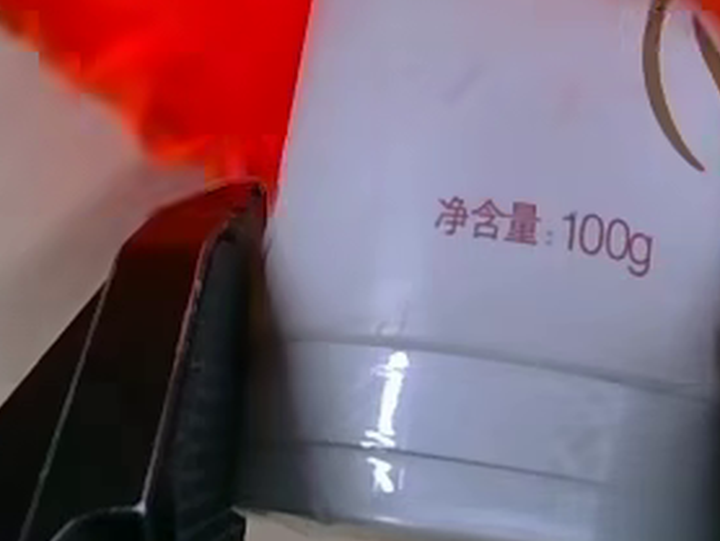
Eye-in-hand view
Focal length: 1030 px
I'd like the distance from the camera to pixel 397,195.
8.0 cm
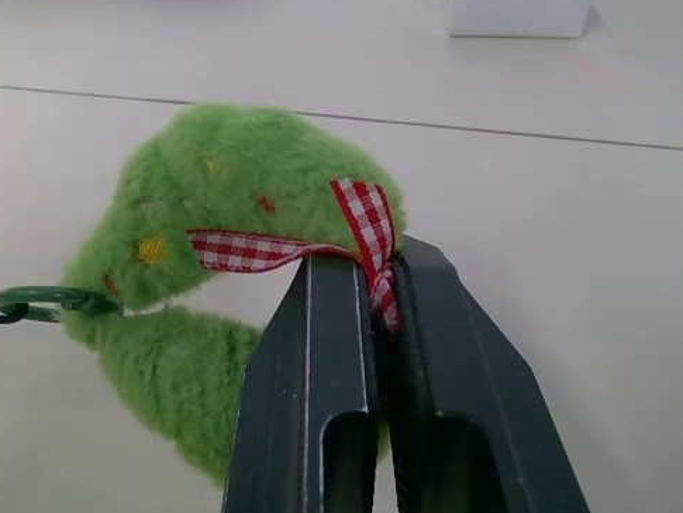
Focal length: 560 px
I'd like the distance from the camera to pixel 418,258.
8.1 cm
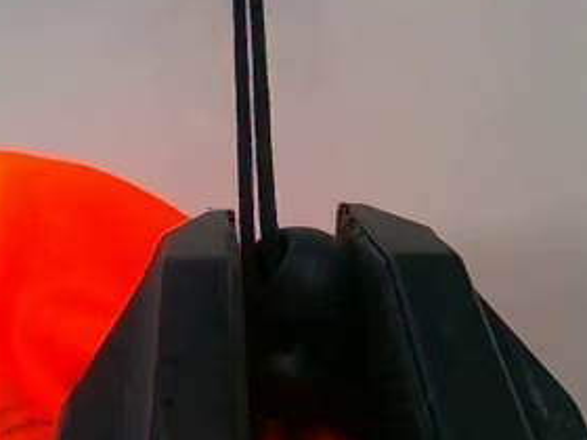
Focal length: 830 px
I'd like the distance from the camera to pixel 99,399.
6.7 cm
